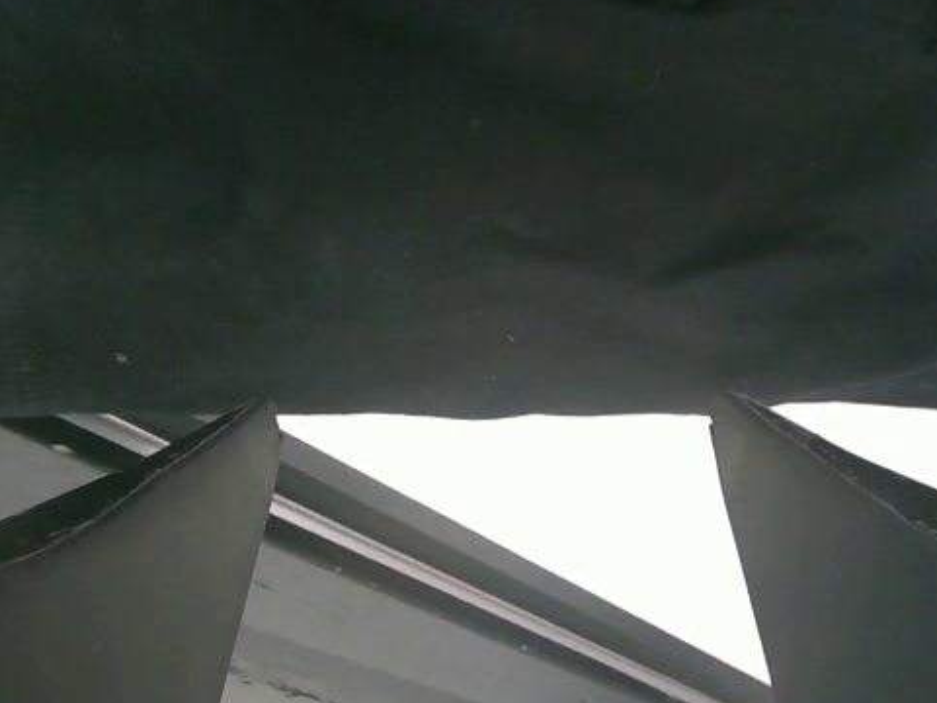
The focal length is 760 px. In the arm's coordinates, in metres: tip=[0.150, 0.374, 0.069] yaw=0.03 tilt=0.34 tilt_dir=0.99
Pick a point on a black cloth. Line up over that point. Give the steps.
Black cloth: pixel (408, 127)
Where the gripper would land: (458, 293)
Offset right in the picture ~ -0.009 m
Offset up in the picture ~ 0.043 m
Picture right, in the arm's axes = (cos(yaw), sin(yaw)) = (cos(0.03), sin(0.03)) = (1.000, 0.030)
Picture up, in the arm's axes = (-sin(yaw), cos(yaw)) = (-0.030, 1.000)
Move = offset right * picture right + offset up * picture up = -0.009 * (1.000, 0.030) + 0.043 * (-0.030, 1.000) = (-0.010, 0.043) m
New position = tip + move = (0.150, 0.374) + (-0.010, 0.043) = (0.140, 0.417) m
Distance to move = sqrt((-0.010)**2 + 0.043**2) = 0.044 m
Already lined up (within 0.02 m)? 0.044 >= 0.02, so no
